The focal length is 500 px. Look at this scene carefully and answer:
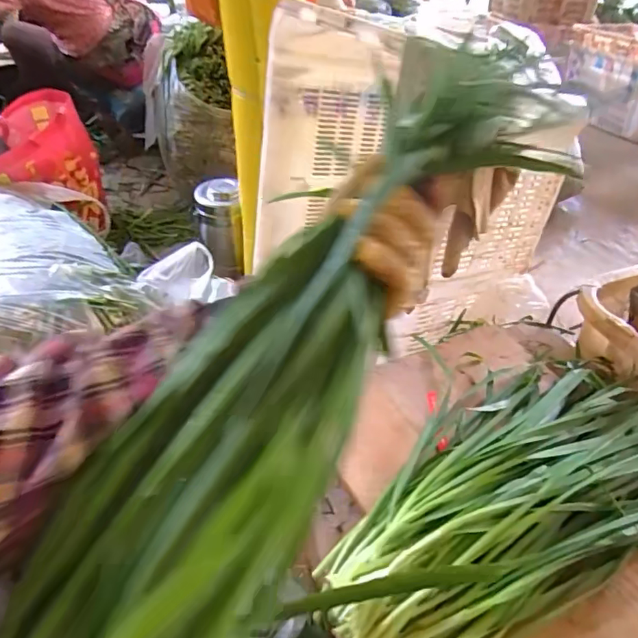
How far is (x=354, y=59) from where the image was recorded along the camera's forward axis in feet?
2.911

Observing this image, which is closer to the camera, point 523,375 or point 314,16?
point 523,375

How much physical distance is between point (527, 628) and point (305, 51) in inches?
34.54

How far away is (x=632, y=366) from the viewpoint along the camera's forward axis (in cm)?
61.7

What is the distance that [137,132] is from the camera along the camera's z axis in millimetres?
2025

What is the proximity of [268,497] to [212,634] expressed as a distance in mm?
57

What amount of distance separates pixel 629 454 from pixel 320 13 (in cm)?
68.5

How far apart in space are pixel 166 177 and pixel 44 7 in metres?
0.665

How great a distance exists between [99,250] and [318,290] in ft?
3.054

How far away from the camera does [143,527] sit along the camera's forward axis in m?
0.213

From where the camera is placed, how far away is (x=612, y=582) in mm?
417

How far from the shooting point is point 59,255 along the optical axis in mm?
936

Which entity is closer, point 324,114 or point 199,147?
point 324,114

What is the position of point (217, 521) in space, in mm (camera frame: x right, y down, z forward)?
(-41, 84, 212)

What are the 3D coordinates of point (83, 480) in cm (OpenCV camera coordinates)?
(-10.2, 7.0, 22.9)

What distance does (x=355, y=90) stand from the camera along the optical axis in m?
0.922

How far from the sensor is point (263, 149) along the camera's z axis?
1016 millimetres

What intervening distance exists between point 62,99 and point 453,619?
1.395 meters

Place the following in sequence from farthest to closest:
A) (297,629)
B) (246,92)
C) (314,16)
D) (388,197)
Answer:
(246,92), (314,16), (297,629), (388,197)

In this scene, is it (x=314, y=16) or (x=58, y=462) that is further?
(x=314, y=16)

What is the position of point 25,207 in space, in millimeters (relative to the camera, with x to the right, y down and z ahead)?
(-608, -235, 1095)

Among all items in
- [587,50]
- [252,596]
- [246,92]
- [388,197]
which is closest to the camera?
[252,596]

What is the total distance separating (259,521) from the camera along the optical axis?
21.6cm
